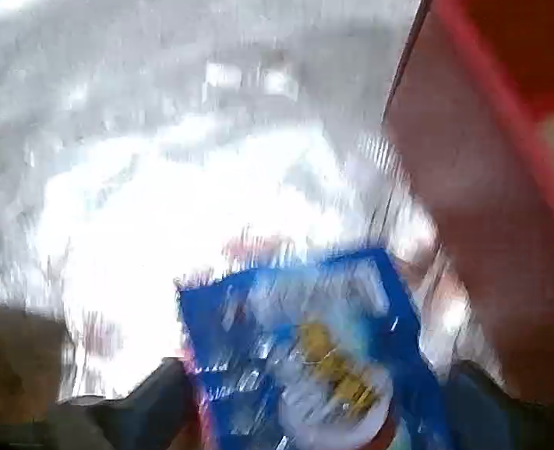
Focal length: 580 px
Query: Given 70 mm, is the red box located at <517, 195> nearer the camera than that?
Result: no
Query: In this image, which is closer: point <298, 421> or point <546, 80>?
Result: point <298, 421>
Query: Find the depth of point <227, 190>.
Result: around 187 mm
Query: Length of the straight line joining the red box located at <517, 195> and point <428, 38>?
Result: around 49 mm
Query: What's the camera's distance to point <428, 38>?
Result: around 147 mm
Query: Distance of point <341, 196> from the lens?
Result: around 188 mm
